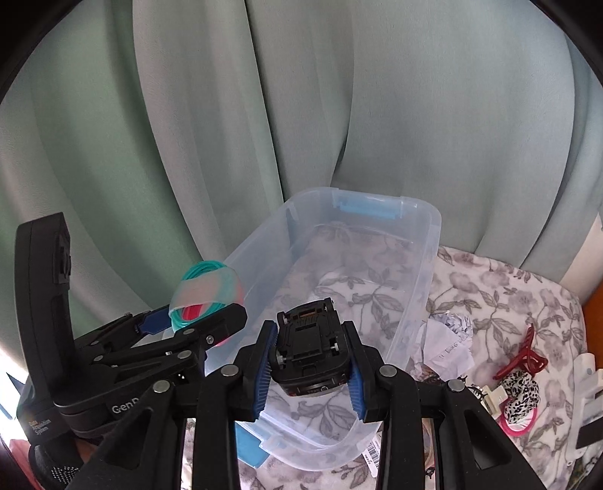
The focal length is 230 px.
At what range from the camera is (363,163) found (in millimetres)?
350

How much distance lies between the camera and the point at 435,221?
0.753 ft

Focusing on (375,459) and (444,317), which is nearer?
(375,459)

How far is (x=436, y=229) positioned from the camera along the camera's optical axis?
22.1 cm

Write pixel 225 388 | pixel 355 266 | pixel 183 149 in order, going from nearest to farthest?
1. pixel 225 388
2. pixel 183 149
3. pixel 355 266

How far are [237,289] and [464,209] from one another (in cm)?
37.2

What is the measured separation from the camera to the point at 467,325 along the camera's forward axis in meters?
0.237

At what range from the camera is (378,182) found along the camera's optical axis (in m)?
0.365

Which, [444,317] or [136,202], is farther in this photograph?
[136,202]

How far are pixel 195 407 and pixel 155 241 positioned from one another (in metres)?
0.333

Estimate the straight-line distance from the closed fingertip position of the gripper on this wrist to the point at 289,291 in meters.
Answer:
0.290

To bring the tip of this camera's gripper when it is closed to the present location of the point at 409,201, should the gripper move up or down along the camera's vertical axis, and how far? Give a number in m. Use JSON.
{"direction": "up", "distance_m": 0.118}

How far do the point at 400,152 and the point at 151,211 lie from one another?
0.383m

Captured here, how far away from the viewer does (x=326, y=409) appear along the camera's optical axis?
26.0cm

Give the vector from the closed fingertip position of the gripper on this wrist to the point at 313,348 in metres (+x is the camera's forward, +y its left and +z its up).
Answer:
(-0.034, -0.002, 0.001)

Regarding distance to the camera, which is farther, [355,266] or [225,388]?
[355,266]

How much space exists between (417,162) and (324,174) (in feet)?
0.535

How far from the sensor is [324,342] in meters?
0.100

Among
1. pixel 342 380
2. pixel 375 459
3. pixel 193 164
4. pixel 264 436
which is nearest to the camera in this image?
pixel 342 380

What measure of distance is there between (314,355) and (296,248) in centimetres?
28.8

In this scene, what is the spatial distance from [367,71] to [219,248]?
0.326 meters

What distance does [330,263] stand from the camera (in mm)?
440

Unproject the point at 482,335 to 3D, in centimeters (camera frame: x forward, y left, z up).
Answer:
(26.6, -27.0, -10.6)

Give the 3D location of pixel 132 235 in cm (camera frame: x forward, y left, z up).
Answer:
(28.3, 26.8, 4.6)

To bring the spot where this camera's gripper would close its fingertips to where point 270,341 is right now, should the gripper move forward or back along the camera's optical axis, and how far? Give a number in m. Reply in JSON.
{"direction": "back", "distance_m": 0.027}

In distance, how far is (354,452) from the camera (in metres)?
0.102

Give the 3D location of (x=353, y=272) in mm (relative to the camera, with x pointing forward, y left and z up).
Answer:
(421, -87, -12)
